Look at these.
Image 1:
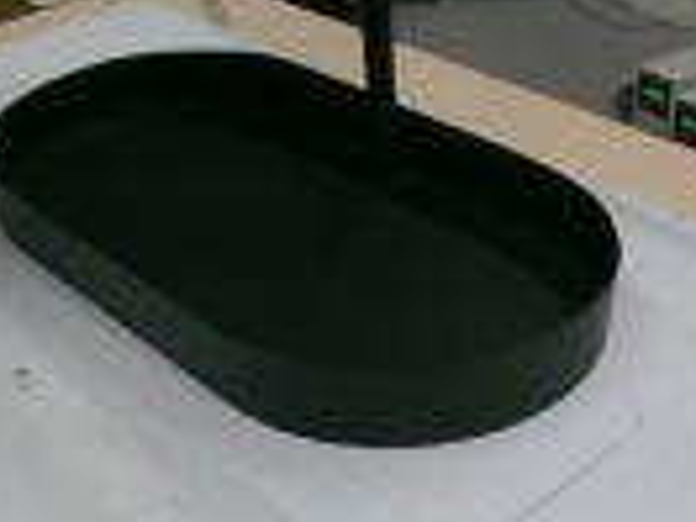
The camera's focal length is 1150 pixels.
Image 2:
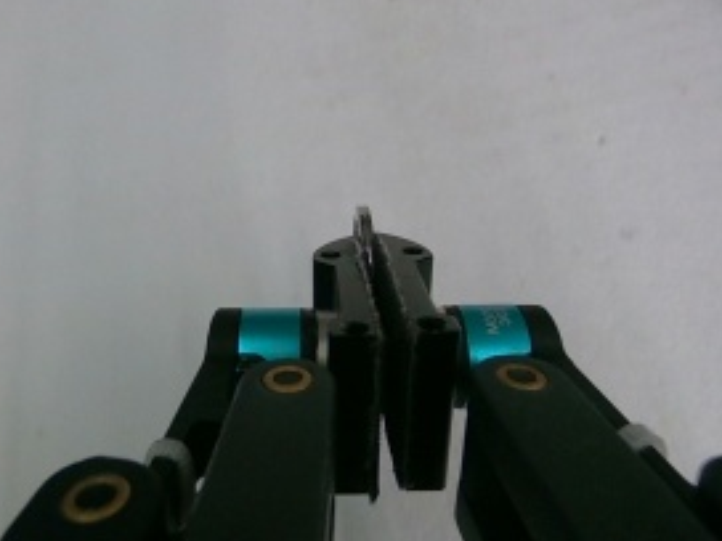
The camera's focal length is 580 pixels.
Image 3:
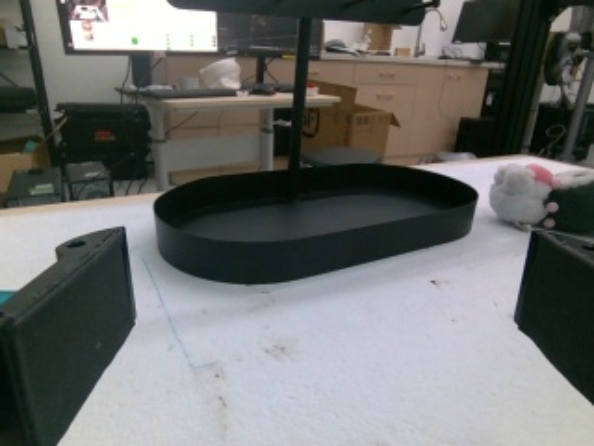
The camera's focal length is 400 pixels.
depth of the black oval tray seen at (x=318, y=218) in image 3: 37.8 centimetres
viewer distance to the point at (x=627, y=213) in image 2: 17.4 centimetres
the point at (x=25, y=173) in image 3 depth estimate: 147.8 centimetres
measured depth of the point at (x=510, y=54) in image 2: 19.6 centimetres
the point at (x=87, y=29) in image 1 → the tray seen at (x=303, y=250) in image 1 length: 30.1 centimetres
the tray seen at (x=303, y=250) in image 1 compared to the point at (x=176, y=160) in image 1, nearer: the tray seen at (x=303, y=250) in image 1
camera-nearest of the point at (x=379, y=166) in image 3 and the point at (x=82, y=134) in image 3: the point at (x=379, y=166) in image 3
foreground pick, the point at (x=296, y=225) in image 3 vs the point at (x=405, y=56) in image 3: the point at (x=296, y=225) in image 3
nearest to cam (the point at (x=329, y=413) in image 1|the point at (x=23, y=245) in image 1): the point at (x=329, y=413) in image 1
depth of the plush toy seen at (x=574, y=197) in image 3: 35.4 centimetres
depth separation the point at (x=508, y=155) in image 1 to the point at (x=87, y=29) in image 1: 23.7 centimetres
